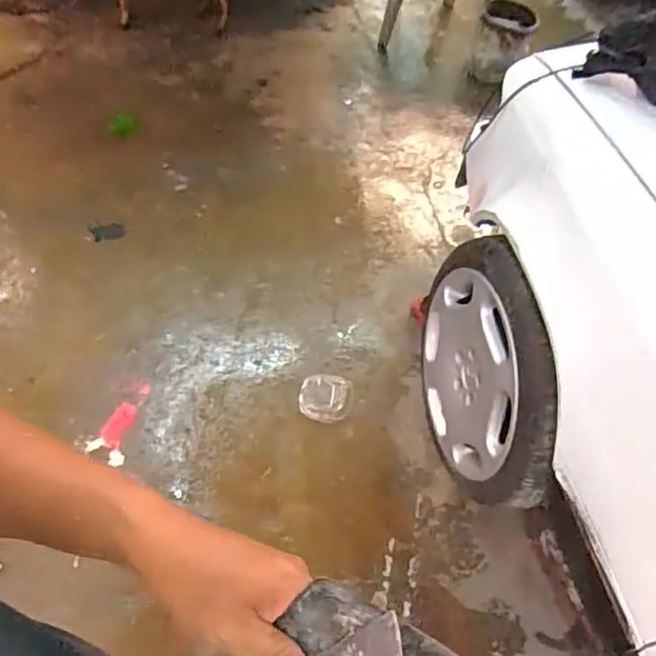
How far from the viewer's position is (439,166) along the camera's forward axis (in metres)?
2.31

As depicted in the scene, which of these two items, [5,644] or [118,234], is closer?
[5,644]

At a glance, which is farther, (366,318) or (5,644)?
(366,318)

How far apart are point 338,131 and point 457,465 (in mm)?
1619

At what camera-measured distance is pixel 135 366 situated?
1.75 meters

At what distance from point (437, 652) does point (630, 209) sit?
3.256ft

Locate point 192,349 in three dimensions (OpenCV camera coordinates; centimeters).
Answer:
(-41.1, 6.8, 181.4)

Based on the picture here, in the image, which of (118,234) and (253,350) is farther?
(118,234)

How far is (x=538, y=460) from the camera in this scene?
117.6cm

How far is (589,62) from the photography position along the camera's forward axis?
123.7 cm

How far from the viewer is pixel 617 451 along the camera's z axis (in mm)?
999

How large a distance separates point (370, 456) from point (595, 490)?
714 millimetres

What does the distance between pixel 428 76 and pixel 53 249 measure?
1.65 metres

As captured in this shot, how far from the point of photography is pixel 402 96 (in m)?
2.69

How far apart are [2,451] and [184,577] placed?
141 mm

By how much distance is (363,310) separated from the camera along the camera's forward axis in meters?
1.96

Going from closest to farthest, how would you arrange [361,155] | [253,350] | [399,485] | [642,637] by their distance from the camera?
[642,637]
[399,485]
[253,350]
[361,155]

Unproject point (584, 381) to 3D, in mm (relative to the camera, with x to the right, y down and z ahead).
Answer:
(461, 98, 1068)

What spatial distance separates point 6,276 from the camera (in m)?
1.96

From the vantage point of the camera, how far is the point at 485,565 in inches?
56.79

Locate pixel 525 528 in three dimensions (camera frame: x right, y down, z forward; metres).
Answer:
(0.494, 0.499, 1.441)

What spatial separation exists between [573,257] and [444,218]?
110.4 centimetres

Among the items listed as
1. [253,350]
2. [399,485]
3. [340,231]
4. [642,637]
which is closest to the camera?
[642,637]
